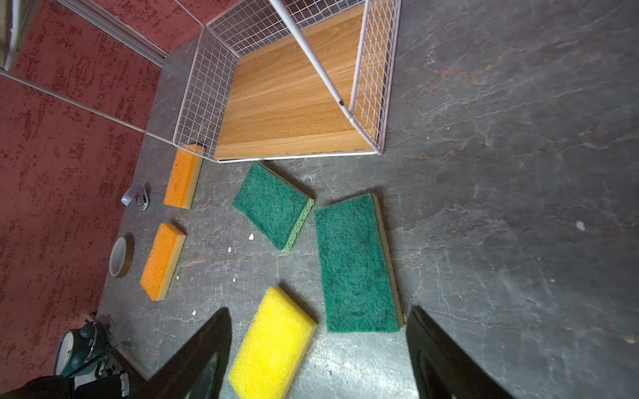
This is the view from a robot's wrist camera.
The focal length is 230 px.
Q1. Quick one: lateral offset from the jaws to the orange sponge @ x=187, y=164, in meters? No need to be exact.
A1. left by 0.24 meters

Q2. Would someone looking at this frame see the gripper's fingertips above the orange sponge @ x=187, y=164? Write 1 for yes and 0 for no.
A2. 0

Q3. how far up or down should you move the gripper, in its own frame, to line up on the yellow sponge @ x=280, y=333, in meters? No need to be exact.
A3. down by 0.15 meters

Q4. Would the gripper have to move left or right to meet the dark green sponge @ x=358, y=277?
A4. right

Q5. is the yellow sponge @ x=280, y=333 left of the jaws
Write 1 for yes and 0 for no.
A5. 1

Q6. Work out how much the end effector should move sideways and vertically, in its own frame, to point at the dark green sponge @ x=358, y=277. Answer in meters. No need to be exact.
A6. right by 0.04 meters / down by 0.08 meters

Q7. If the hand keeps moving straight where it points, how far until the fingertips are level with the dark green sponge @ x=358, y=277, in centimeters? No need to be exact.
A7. 10 centimeters

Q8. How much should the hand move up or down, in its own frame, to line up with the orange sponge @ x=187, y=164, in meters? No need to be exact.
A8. down by 0.06 meters

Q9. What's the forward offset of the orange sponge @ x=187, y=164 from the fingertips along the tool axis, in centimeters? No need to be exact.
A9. 35 centimeters

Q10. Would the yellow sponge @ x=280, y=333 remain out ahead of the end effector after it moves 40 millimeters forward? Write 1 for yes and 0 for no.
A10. 1

